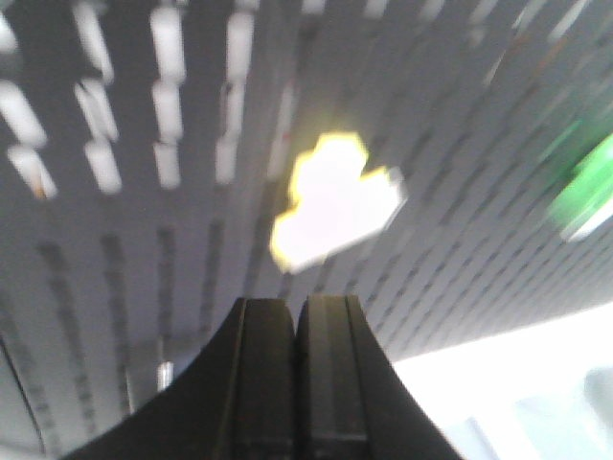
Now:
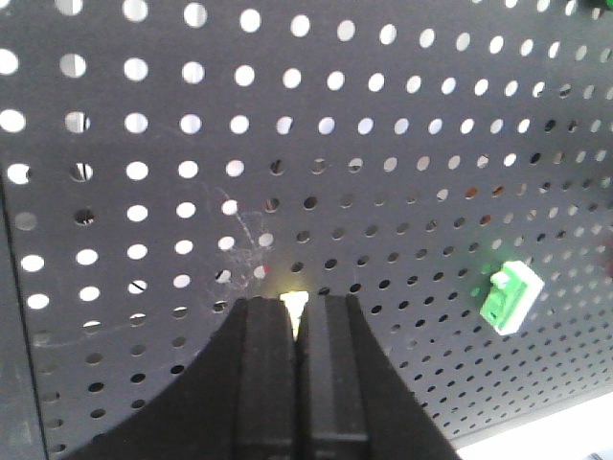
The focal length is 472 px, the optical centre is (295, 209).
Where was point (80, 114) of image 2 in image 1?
out of view
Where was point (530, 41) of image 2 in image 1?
out of view
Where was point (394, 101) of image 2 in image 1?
out of view
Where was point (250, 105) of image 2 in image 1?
out of view
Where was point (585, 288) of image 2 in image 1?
out of view
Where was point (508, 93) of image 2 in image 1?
out of view
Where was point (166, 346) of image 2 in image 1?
[150, 244]
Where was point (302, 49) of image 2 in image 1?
out of view
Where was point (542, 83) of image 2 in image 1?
out of view
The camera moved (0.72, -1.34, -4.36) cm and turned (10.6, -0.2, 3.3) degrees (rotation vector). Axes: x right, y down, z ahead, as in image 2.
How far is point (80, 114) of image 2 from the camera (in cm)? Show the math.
In image 1: out of view, so can't triangulate
Depth ≈ 13.8 cm
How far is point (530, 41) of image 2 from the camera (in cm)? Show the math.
In image 1: out of view, so can't triangulate
Depth ≈ 18.4 cm
